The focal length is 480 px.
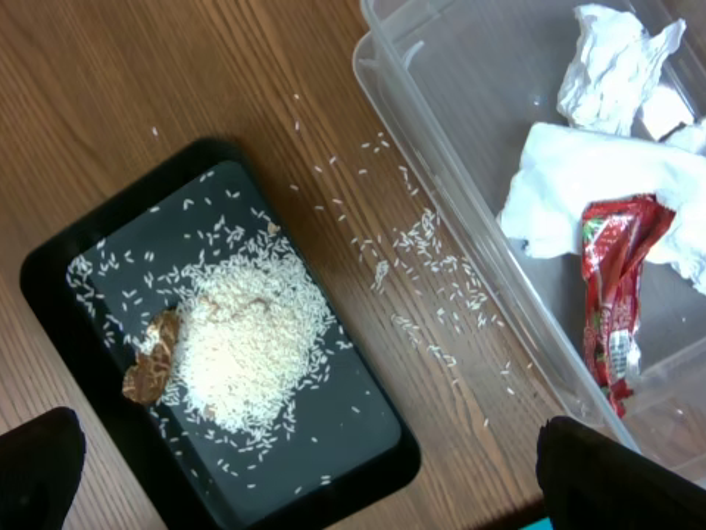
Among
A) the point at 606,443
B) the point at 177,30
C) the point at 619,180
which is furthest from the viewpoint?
the point at 177,30

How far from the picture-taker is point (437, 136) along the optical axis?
9.78 inches

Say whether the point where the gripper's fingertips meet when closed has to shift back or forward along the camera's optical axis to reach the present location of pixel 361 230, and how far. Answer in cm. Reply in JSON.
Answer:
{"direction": "forward", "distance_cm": 25.6}

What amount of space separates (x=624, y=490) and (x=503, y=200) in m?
0.29

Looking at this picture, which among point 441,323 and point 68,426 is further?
point 441,323

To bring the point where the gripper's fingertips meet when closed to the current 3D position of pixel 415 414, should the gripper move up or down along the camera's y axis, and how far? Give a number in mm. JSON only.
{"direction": "down", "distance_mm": 77}

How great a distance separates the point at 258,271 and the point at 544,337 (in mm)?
212

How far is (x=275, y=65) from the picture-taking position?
34.3 cm

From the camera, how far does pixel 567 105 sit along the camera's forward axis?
1.058 ft

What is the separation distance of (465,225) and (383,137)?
86 mm

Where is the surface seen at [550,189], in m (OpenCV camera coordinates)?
(0.125, -0.048, 0.315)

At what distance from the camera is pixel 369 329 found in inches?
14.03

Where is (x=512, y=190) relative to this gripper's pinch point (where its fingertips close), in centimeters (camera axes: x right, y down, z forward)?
(11.2, -8.3, 22.6)

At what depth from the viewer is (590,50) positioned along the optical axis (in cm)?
30.6

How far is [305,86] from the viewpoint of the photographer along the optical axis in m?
0.34

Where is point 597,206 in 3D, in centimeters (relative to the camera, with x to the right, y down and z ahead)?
(15.4, -3.7, 31.5)

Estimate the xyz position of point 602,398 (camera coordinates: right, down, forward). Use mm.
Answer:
(127, 68, 254)

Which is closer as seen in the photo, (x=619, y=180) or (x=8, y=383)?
(x=619, y=180)

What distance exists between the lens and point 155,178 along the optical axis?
34.1 centimetres

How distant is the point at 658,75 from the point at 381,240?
206 mm

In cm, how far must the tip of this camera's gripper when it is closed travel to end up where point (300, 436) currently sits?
28.4

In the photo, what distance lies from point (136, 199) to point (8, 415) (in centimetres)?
21.1

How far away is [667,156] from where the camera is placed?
300 mm

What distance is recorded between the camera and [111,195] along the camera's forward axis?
0.35m

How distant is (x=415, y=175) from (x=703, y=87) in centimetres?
19.9

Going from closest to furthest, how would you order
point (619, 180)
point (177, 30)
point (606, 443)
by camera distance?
point (606, 443)
point (619, 180)
point (177, 30)
